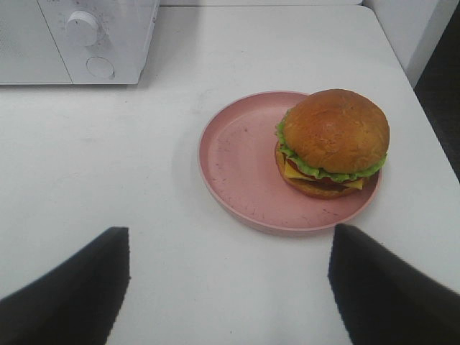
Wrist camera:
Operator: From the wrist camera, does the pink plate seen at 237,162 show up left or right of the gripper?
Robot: Right.
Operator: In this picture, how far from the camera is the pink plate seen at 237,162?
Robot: 43.1cm.
